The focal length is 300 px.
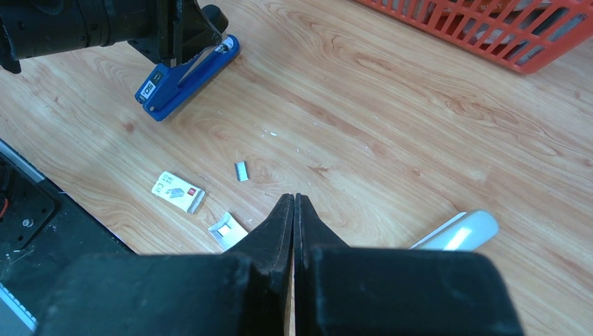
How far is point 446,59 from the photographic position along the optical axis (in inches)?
14.95

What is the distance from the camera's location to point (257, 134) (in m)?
0.38

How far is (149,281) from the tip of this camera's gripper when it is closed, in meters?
0.12

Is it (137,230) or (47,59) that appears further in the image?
(47,59)

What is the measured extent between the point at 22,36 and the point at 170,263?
258mm

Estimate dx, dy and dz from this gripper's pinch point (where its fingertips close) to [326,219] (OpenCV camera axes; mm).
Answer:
(43, 42, 192)

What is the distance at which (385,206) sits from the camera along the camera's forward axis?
1.109 feet

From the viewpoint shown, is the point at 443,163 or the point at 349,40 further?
the point at 349,40

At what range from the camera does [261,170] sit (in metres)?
0.37

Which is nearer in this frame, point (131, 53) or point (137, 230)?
point (137, 230)

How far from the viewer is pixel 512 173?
33.2cm

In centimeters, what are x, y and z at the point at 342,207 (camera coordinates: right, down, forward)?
(5.6, 4.7, 34.3)

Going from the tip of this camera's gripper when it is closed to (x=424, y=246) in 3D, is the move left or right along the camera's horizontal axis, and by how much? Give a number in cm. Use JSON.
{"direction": "right", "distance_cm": 13.1}

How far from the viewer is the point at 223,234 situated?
341 mm

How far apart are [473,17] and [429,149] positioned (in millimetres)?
148

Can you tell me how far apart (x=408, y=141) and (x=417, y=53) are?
12.2 cm

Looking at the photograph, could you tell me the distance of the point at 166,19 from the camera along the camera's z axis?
10.58 inches

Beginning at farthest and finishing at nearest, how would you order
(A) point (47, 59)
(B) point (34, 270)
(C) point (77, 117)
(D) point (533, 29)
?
(A) point (47, 59), (C) point (77, 117), (B) point (34, 270), (D) point (533, 29)

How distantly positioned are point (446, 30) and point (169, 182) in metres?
0.38

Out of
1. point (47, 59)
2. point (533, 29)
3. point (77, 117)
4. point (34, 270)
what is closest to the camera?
point (533, 29)

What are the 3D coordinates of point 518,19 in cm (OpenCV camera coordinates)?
(22.4, -14.5, 29.5)

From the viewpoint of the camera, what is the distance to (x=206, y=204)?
1.186 feet

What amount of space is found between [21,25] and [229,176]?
225mm

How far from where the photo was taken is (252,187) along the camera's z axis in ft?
1.19

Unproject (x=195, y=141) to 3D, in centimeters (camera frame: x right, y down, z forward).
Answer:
(-12.7, -3.3, 38.7)

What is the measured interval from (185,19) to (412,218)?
31.6 centimetres

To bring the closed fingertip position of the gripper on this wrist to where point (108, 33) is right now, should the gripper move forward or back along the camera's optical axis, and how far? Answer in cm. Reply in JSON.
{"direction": "forward", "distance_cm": 9.6}
